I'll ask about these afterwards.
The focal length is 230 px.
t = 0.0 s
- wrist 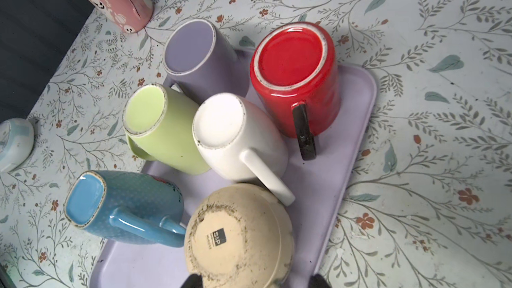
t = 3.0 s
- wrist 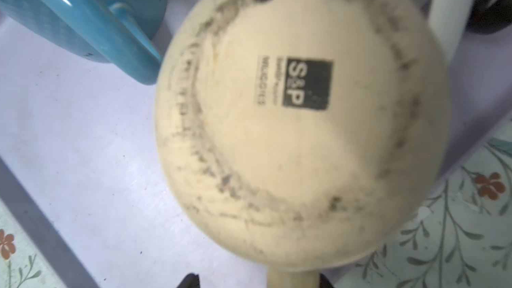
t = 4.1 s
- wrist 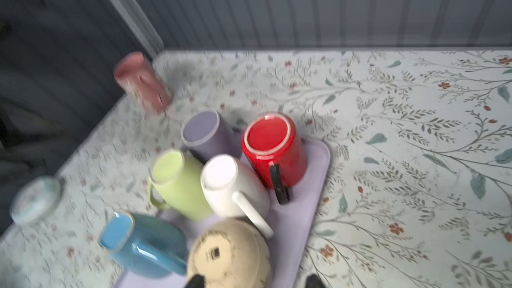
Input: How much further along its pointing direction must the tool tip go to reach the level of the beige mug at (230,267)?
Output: ~0.105 m
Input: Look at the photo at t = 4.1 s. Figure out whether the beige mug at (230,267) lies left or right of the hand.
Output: left
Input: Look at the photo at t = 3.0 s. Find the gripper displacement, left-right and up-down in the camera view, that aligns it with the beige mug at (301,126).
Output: 0.012 m right, 0.069 m up
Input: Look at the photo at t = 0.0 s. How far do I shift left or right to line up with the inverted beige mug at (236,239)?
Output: 0.012 m left
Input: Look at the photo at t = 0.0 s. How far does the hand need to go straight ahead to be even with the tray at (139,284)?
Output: ~0.132 m
